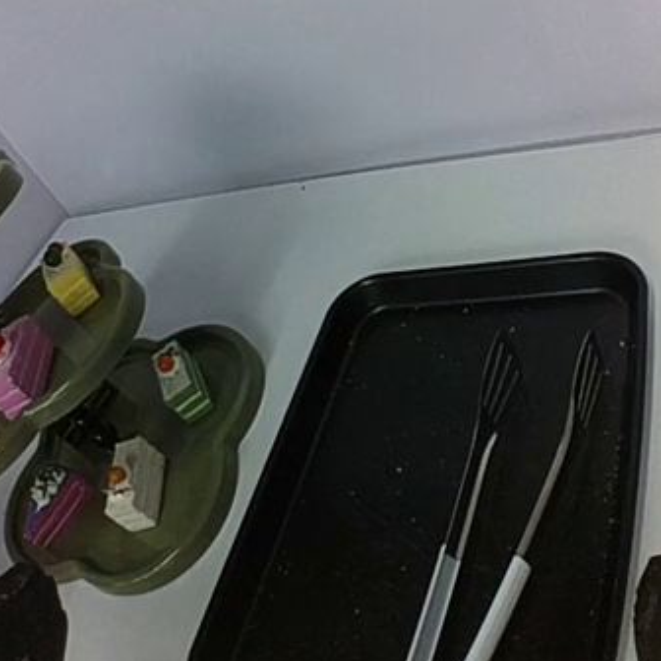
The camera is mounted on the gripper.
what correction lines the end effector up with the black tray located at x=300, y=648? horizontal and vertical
Left 2.9 centimetres, then down 27.3 centimetres
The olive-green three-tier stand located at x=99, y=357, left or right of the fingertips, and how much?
Left 15.2 centimetres
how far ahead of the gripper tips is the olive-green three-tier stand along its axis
About 26.8 centimetres
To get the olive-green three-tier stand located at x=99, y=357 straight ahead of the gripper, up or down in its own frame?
Down
